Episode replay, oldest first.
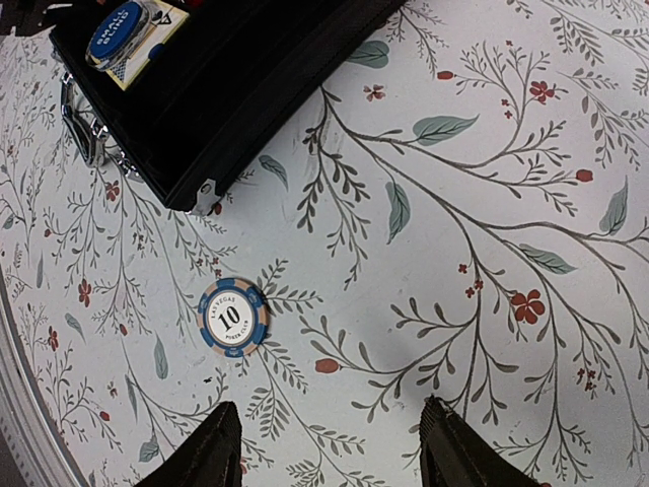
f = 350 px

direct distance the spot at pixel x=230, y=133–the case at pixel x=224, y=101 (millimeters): 43
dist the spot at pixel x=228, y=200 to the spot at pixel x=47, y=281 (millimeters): 186
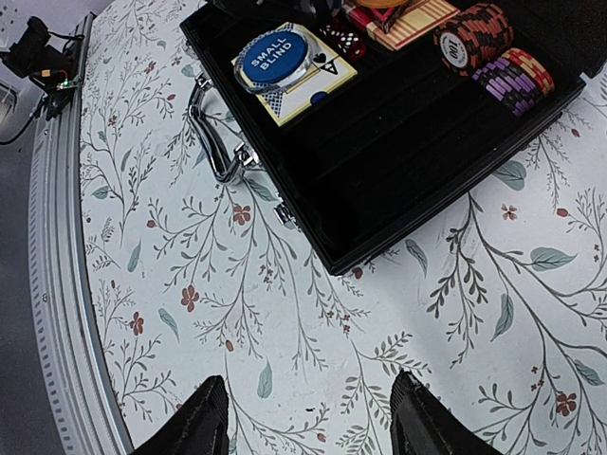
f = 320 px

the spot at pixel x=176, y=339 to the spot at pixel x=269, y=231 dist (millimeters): 110
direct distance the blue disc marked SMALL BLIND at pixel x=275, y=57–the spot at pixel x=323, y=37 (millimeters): 48
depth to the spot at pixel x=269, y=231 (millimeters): 216
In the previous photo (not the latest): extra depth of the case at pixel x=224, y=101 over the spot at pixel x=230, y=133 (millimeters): 29
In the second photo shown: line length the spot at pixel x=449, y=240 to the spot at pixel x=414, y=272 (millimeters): 28
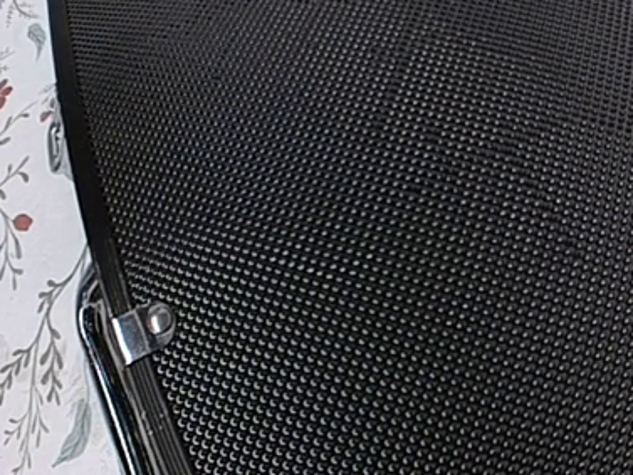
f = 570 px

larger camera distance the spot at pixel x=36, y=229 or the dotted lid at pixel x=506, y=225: spot at pixel x=36, y=229
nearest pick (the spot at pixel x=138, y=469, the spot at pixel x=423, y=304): spot at pixel x=423, y=304
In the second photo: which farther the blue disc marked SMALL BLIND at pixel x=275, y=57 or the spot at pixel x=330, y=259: blue disc marked SMALL BLIND at pixel x=275, y=57
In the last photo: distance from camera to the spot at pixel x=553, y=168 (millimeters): 115
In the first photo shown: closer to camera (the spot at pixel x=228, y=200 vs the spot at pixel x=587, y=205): spot at pixel x=587, y=205
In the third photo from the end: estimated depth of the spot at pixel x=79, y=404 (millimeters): 191
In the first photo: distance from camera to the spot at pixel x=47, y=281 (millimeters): 215
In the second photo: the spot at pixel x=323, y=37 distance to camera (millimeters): 221
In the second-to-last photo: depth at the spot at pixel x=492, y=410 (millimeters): 144
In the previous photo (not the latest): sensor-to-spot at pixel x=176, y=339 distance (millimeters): 221
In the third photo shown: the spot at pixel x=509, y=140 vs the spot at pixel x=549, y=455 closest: spot at pixel x=549, y=455
